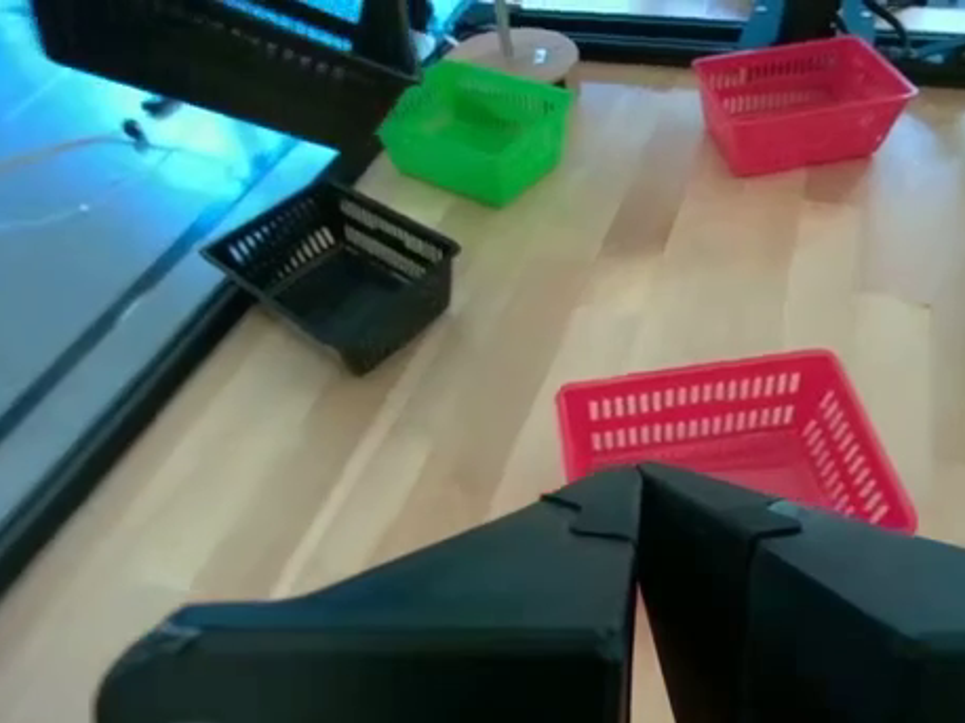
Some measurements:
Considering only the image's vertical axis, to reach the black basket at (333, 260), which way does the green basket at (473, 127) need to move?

Down

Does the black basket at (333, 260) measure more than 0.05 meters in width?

Yes

